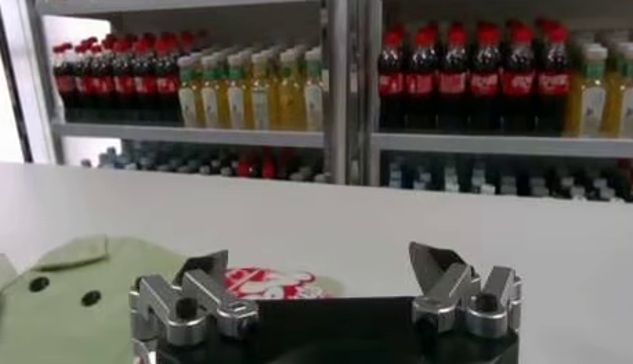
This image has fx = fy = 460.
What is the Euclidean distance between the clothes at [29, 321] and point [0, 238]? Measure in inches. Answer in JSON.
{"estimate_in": 10.3}
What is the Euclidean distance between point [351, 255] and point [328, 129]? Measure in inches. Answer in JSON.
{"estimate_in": 24.9}
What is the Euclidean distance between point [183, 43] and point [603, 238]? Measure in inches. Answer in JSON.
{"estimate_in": 47.1}
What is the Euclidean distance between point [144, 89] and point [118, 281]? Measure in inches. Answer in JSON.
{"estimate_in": 40.7}
